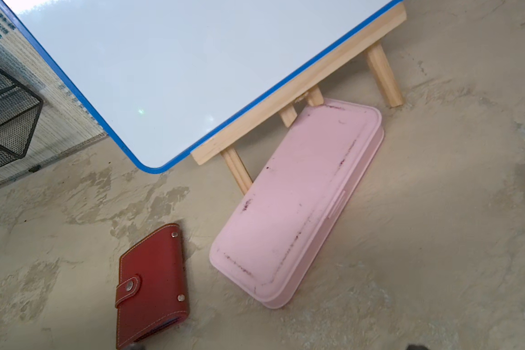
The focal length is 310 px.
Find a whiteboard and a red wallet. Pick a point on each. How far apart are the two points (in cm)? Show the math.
Whiteboard: at (183, 30), depth ≈ 25.5 cm
Red wallet: at (152, 287), depth ≈ 31.5 cm
Gap across the image ≈ 22.3 cm
Depth gap = 31.5 − 25.5 = 6.0 cm
Total distance = √(gap across the image² + depth gap²) = √(22.3² + 6.0²) = 23.1 cm
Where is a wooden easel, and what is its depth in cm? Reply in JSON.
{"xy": [379, 69], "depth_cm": 30.0}
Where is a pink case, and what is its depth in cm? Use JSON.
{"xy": [296, 209], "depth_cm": 27.5}
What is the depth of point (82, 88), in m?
0.260
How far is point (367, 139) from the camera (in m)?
0.286
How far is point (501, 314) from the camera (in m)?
0.203
